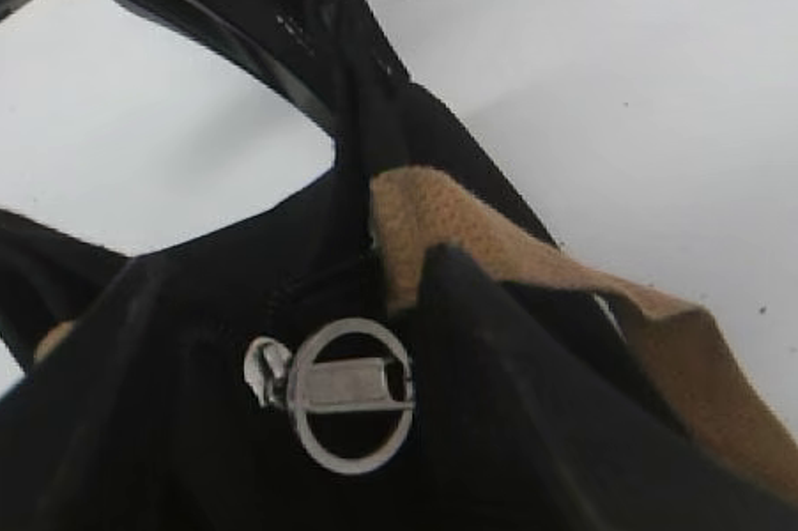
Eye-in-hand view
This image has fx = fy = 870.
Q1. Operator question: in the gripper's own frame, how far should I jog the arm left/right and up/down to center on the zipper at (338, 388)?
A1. Right by 0.7cm and down by 2.3cm.

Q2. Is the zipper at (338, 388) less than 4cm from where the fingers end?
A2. Yes.

